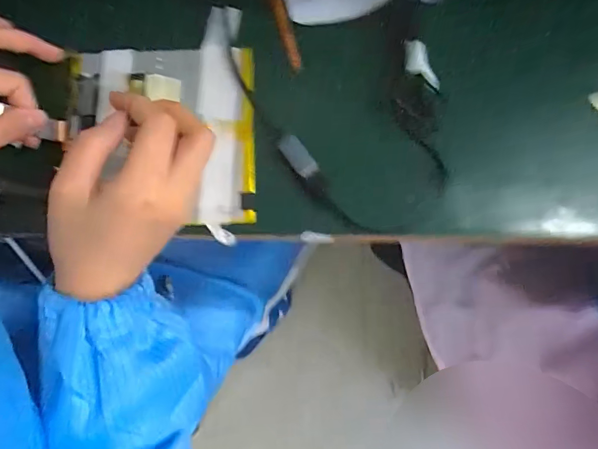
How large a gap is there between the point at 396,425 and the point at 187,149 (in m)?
0.963

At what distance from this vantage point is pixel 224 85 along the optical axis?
0.973 feet

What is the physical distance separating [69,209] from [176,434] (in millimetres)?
152

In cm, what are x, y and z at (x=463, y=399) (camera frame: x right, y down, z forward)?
(39.3, 41.8, 92.8)

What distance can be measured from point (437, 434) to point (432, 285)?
0.576 m

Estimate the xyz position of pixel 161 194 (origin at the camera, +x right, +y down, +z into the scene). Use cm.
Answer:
(-7.2, -1.6, 20.2)

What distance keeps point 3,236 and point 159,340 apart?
0.429 feet

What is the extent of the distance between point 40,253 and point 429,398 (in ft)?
3.071

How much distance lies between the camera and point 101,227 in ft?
0.651

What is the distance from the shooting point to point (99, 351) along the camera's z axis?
20.3 cm

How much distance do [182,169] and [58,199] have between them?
2.42 inches

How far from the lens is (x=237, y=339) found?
1.490ft

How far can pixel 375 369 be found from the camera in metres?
1.013

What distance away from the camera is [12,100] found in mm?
239

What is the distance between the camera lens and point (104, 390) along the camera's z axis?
20.6 centimetres

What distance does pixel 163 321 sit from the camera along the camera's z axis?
9.46 inches

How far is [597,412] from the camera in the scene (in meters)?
0.799

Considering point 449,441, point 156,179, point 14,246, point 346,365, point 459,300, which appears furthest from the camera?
point 346,365

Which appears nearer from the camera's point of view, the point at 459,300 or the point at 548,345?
the point at 459,300

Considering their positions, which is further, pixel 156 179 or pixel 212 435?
pixel 212 435

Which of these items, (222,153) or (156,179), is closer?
(156,179)

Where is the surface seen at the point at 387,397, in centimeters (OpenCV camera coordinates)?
(22.5, 43.8, 98.4)

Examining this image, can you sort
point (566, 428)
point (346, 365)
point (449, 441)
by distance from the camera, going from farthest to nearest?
1. point (346, 365)
2. point (449, 441)
3. point (566, 428)
